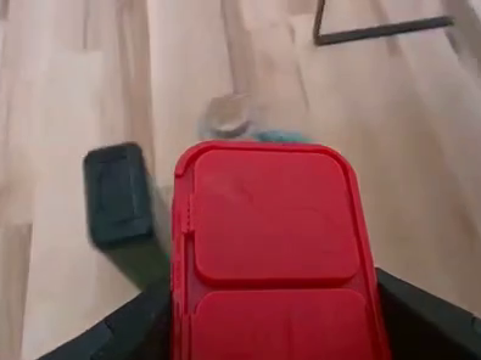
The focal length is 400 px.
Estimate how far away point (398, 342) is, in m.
0.09
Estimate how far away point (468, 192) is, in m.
0.29
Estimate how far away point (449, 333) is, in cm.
6.9
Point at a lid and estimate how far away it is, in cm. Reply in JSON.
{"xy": [283, 353], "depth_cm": 8.1}
